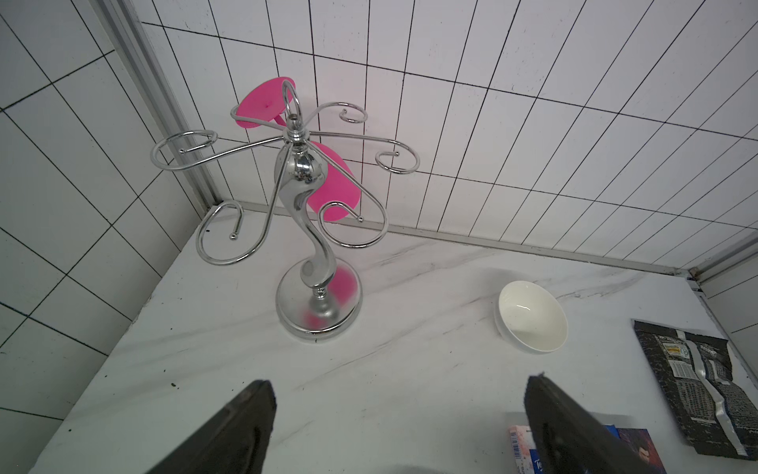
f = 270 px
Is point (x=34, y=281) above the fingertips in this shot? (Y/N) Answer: Y
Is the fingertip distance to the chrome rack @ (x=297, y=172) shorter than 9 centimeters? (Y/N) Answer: N
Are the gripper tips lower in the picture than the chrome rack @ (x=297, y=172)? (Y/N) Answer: Y
